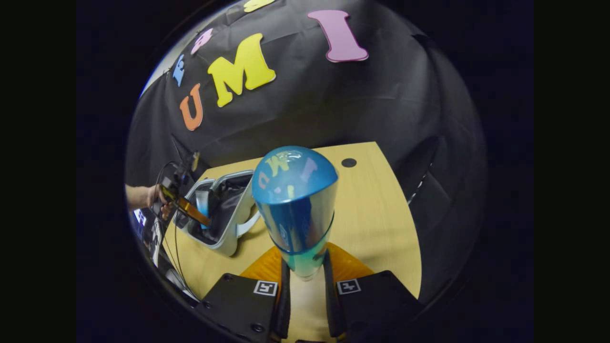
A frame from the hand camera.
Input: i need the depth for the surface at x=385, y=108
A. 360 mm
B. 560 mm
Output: B.
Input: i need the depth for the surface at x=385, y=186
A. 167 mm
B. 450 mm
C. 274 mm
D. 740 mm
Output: B.
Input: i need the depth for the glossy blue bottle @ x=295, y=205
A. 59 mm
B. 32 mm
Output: A.
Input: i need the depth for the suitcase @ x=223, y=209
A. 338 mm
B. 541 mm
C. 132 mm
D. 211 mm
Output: B.
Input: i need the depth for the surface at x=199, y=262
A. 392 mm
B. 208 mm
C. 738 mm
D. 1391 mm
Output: A.
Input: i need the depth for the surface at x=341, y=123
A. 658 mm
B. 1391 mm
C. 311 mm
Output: A.
